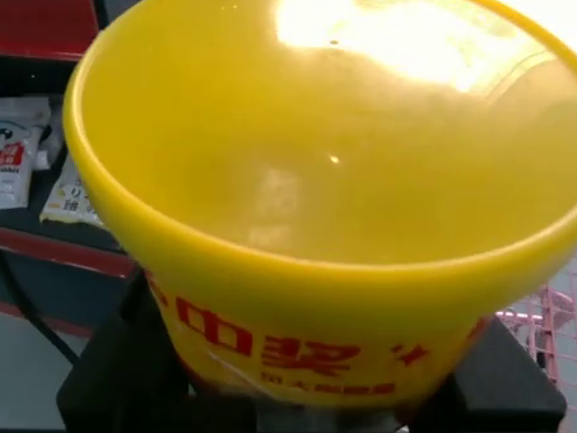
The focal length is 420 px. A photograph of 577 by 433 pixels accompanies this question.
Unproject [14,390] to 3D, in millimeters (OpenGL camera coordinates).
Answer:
(-677, -431, -978)

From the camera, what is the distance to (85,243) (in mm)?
618

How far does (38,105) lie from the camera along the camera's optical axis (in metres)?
0.708

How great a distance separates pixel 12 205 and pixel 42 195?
0.049 metres

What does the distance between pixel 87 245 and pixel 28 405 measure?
0.629 meters

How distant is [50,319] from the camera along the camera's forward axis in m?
0.984

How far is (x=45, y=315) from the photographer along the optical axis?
38.89 inches

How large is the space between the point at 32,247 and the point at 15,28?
501mm

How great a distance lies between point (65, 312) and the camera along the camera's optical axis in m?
0.984

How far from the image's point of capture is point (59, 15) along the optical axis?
235 mm

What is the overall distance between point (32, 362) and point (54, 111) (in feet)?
2.188

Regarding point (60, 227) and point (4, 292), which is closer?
point (60, 227)

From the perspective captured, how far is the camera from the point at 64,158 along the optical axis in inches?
27.92

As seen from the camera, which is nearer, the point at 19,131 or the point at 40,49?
the point at 40,49

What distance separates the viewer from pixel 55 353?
1011 mm

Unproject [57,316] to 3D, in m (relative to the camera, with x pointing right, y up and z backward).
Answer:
(-0.567, -0.247, -0.982)

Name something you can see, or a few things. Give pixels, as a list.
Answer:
- yellow lid (356, 152)

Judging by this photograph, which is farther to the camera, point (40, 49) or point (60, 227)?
point (60, 227)
